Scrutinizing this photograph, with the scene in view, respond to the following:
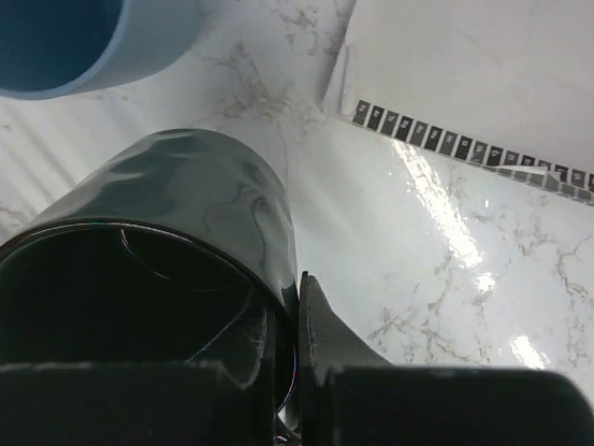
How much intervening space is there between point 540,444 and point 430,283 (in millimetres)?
233

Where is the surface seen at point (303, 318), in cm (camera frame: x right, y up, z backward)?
(0.2, -2.3, -10.2)

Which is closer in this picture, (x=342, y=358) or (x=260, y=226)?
(x=342, y=358)

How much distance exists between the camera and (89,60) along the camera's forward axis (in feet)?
0.63

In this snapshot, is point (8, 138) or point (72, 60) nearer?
point (72, 60)

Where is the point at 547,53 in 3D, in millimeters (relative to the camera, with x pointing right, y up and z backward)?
(120, 81, -200)

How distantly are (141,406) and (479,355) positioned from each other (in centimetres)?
27.8

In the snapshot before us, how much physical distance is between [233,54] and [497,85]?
13.4 cm

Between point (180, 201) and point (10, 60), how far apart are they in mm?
93

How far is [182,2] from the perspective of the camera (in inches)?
6.63

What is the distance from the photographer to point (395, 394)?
33 mm

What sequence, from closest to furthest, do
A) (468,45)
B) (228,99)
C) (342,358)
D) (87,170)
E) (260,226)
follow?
(342,358)
(260,226)
(468,45)
(228,99)
(87,170)

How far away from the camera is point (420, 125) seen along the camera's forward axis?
21.1cm

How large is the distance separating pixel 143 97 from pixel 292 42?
87mm

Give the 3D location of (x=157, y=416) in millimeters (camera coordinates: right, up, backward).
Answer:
(-11, -15, -32)

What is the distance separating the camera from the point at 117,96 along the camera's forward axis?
232 mm

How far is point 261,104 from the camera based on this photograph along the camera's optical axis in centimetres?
22.8

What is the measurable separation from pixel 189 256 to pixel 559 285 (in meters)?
0.21

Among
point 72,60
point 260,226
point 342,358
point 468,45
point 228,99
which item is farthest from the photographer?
point 228,99

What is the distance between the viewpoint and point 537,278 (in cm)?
24.7

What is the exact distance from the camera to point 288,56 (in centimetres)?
21.8

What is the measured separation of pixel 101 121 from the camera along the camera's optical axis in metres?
0.24

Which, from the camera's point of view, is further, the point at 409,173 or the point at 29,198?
the point at 29,198
